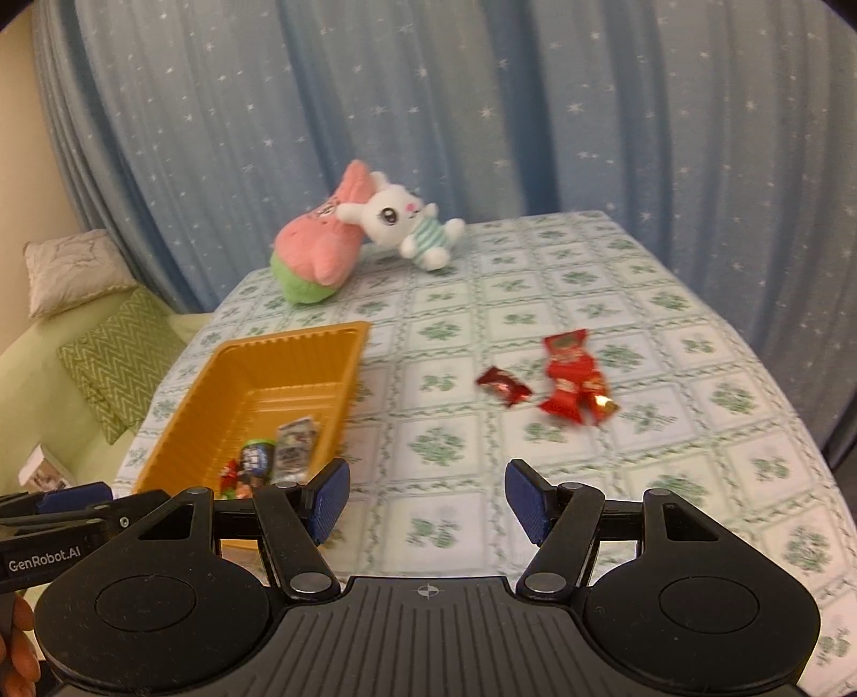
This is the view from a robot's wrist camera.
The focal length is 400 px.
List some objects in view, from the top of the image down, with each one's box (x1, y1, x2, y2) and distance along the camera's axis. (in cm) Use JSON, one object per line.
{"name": "pink strawberry plush toy", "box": [270, 160, 377, 303], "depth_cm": 54.4}
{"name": "white bunny plush toy", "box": [336, 172, 465, 271], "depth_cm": 56.2}
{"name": "green patterned pillow", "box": [57, 288, 185, 444], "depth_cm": 97.1}
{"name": "yellow plastic bin", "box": [134, 322, 371, 495], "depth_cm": 47.7}
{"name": "red snack packet", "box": [543, 329, 588, 362], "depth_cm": 37.9}
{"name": "red snack packet", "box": [476, 366, 532, 407], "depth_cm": 38.3}
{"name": "red snack packet", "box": [582, 370, 619, 424], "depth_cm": 33.7}
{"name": "red snack packet", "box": [539, 378, 584, 424], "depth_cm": 33.7}
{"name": "dark blue can", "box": [238, 439, 276, 488], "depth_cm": 36.0}
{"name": "red snack packet", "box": [220, 459, 238, 499], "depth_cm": 34.5}

